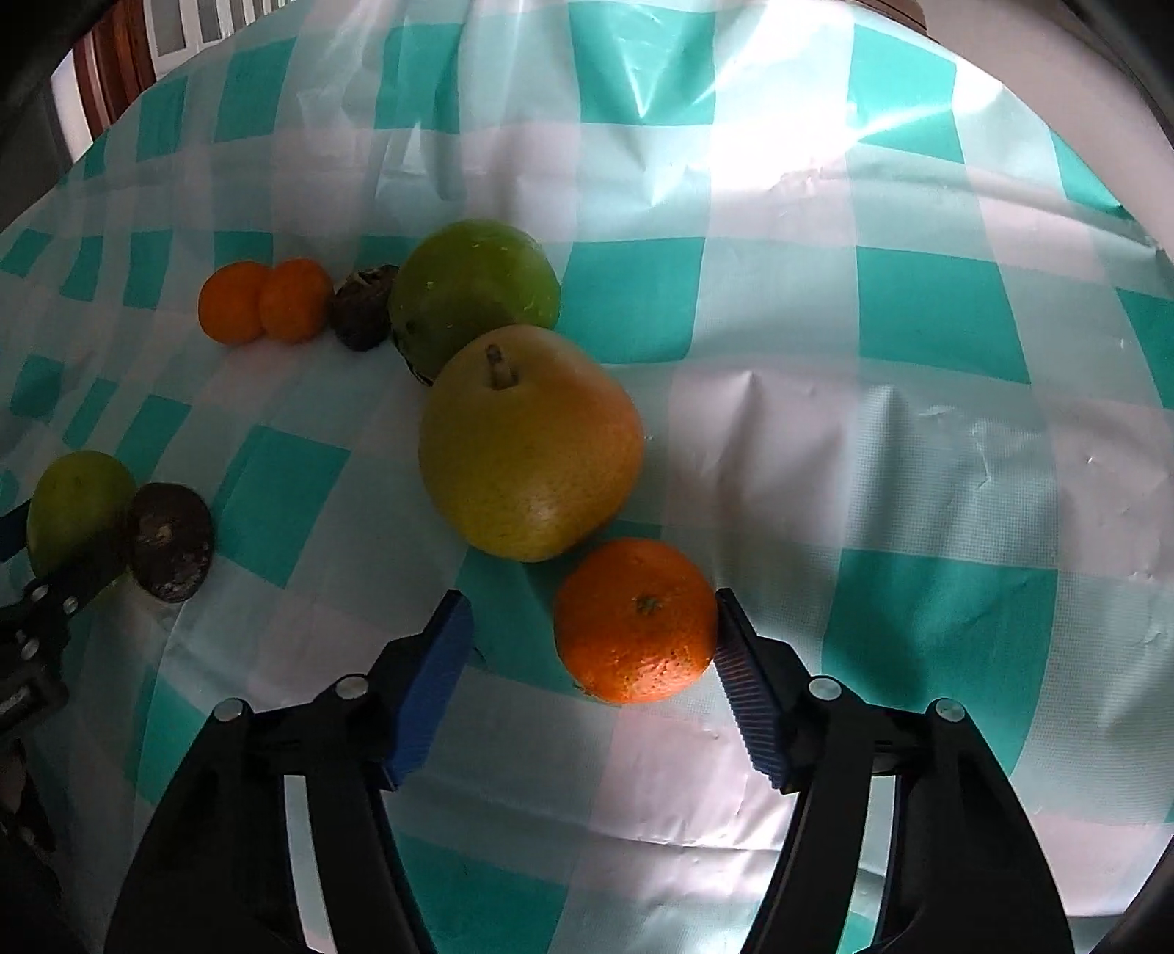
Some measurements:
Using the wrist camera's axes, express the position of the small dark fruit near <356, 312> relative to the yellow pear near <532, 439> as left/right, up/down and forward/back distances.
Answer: left by 8.7 cm, then up by 6.4 cm, then forward by 7.1 cm
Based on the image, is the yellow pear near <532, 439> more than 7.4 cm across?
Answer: nope
